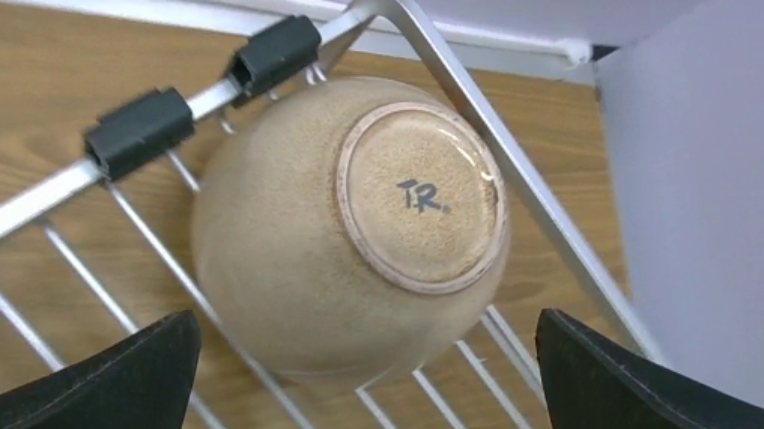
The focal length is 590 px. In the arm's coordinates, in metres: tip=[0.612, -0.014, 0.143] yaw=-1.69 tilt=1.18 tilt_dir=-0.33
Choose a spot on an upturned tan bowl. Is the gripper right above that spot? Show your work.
Upturned tan bowl: pixel (348, 231)
Spot straight below the gripper: (318, 338)
Error right in the image: about -0.001 m
Error up in the image: about 0.027 m
Image right, in the arm's axes = (cos(yaw), sin(yaw)) = (cos(-1.69), sin(-1.69)) = (-0.119, -0.993)
Image up, in the arm's axes = (-sin(yaw), cos(yaw)) = (0.993, -0.119)
Move = error right * image right + error up * image up = -0.001 * (-0.119, -0.993) + 0.027 * (0.993, -0.119) = (0.027, -0.002) m
Target = tip + move = (0.612, -0.014) + (0.027, -0.002) = (0.639, -0.016) m
Length of the move = sqrt(0.027^2 + (-0.002)^2) = 0.027 m
Lined up (within 0.02 m)? 0.027 >= 0.02, so no
